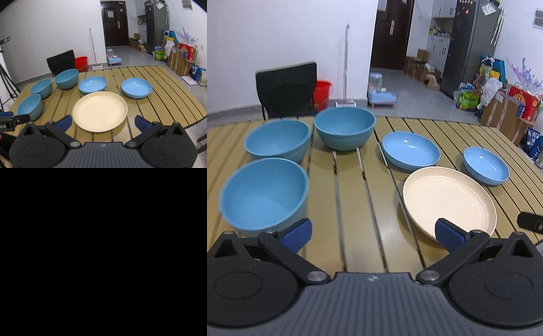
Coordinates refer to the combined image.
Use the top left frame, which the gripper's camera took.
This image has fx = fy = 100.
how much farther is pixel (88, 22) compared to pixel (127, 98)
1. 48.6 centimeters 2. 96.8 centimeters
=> 2
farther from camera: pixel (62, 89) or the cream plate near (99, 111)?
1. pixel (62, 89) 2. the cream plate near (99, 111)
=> 1
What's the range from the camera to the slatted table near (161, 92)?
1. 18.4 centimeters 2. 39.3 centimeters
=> 2
